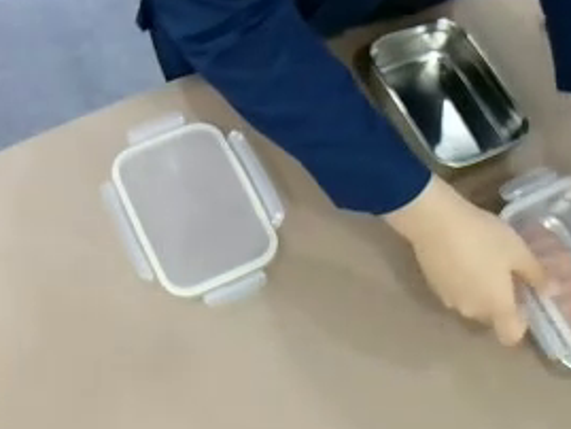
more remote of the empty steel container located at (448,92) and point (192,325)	empty steel container located at (448,92)
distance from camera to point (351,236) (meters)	0.807
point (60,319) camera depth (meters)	0.750
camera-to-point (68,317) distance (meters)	0.751
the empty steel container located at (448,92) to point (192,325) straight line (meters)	0.411
